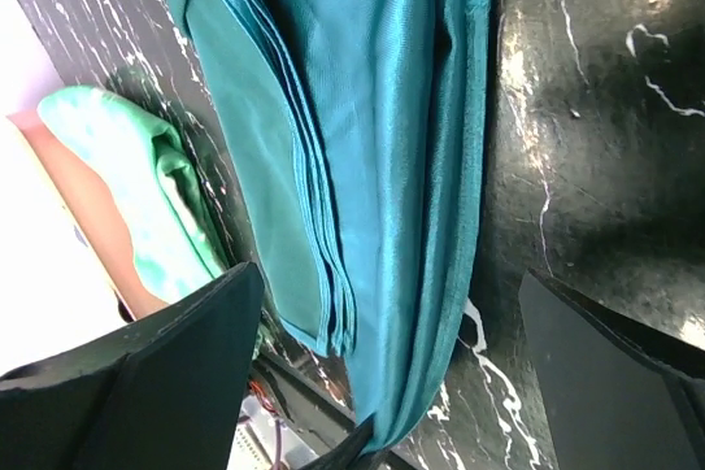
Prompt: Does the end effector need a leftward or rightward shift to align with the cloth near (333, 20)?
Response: left

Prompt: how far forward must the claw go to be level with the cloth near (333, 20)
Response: 7.4 centimetres

